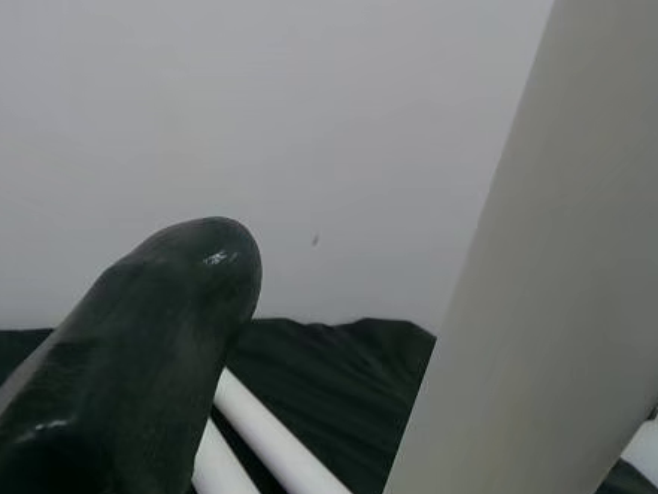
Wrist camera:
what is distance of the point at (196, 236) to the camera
0.088 m
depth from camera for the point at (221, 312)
0.081 m
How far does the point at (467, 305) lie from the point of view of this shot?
0.078 m
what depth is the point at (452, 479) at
0.086 m
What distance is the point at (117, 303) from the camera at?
0.070 m
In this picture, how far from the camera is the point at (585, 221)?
0.062 m
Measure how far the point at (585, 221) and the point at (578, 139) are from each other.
0.009 m
